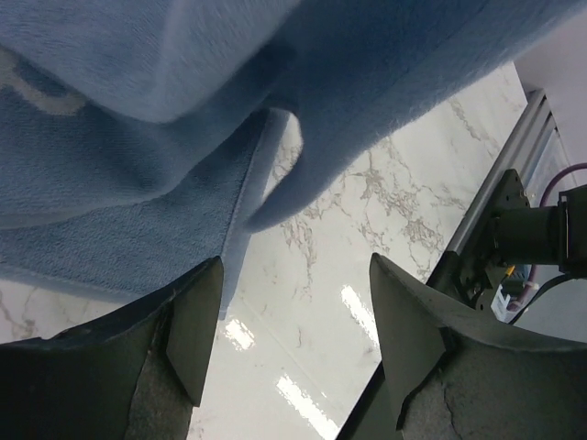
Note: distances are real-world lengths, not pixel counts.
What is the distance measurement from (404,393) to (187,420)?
2.54 inches

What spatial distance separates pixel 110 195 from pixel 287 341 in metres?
0.142

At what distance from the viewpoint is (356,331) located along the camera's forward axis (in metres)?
0.278

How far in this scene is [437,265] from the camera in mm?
357

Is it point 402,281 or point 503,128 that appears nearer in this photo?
point 402,281

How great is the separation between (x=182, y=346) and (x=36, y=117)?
0.430ft

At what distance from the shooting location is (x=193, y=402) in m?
0.110

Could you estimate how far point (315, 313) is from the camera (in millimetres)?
254

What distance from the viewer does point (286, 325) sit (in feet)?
0.785

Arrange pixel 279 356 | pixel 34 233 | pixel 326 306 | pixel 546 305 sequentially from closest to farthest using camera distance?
pixel 34 233
pixel 279 356
pixel 326 306
pixel 546 305

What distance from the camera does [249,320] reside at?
22.3 cm

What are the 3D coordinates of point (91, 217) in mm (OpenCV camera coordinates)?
(-101, -2, 173)

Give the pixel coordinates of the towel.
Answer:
[183,110]

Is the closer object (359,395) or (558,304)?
(359,395)

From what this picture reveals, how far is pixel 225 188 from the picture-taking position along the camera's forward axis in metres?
0.218

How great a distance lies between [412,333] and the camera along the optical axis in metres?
0.098

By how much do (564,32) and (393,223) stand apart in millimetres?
444

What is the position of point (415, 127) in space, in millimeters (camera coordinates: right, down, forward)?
(112, -90, 345)
